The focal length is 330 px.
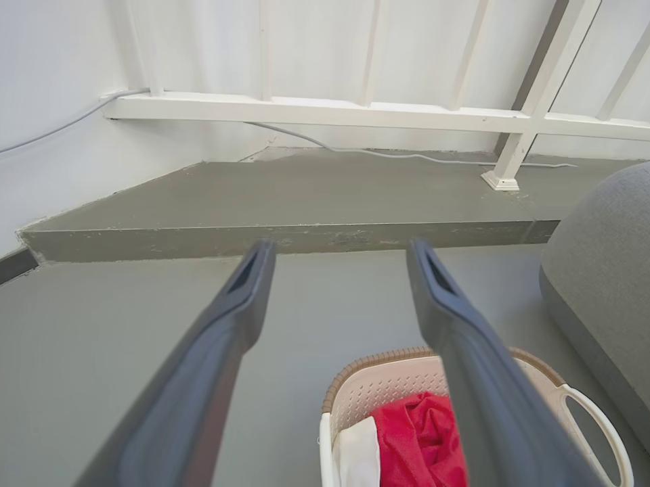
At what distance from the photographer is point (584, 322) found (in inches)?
19.16

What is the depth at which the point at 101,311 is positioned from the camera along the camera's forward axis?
546 millimetres

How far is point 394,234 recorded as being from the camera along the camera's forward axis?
0.694 metres

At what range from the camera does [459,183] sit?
2.703 feet

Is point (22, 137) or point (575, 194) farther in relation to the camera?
point (575, 194)

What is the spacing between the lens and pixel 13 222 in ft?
1.758

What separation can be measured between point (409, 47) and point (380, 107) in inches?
12.10

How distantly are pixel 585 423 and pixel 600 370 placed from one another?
79 mm

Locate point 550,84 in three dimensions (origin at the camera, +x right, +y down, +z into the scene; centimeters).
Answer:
(47.3, -33.5, 66.5)

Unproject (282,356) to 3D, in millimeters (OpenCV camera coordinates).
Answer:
(-66, 176, 519)

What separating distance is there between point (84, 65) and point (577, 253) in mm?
827

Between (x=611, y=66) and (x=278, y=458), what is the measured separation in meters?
1.202

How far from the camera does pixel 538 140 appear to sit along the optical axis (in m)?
0.984

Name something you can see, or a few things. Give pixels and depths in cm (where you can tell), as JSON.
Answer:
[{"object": "white railing", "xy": [330, 111], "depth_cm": 63.5}, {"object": "low concrete step", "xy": [302, 203], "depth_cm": 69.9}, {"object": "thin cable", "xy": [404, 156]}, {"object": "basket", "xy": [370, 385], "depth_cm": 38.1}]

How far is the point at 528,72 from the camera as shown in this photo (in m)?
0.907

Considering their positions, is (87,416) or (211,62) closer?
(87,416)

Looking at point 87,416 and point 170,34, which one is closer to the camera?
point 87,416

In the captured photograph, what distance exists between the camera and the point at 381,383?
38.5cm
